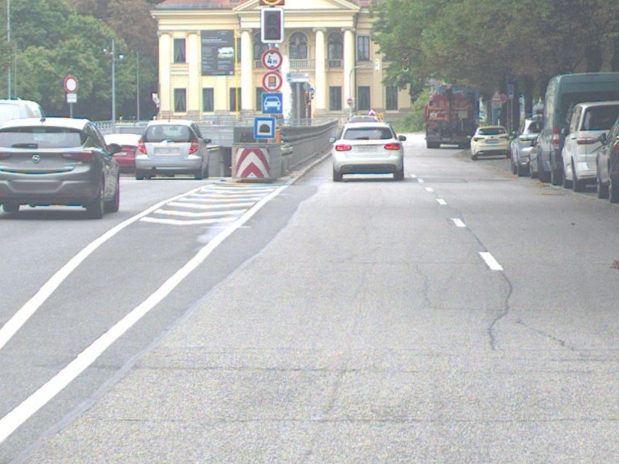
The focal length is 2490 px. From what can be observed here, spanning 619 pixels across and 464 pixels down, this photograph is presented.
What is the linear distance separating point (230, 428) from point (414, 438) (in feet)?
3.12

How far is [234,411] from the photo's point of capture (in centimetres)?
1265

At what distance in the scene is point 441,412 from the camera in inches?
500

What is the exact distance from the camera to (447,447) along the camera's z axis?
37.3 ft

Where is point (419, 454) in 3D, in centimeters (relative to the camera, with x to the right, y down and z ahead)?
(49, 99, 1118)

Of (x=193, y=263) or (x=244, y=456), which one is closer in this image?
(x=244, y=456)

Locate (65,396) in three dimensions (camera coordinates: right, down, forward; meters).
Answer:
(-1.28, 0.86, 13.20)

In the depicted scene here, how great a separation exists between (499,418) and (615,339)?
4505 mm

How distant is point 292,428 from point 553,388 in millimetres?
2275

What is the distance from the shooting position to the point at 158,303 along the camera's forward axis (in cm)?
1948

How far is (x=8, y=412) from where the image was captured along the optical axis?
12.6 metres

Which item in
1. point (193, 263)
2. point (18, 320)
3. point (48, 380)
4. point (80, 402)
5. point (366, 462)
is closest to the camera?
point (366, 462)

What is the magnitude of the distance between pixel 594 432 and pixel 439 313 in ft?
23.1

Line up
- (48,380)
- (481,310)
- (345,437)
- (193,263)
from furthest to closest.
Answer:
1. (193,263)
2. (481,310)
3. (48,380)
4. (345,437)

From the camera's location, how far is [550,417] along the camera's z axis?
495 inches

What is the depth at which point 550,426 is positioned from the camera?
12.2m

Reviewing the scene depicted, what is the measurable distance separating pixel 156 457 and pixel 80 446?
478mm

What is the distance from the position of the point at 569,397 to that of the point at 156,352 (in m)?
3.16

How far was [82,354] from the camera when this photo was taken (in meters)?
15.6

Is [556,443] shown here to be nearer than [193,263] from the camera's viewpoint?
Yes

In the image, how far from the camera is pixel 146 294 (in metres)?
20.4

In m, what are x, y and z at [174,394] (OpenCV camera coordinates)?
(-0.71, 0.86, 13.30)
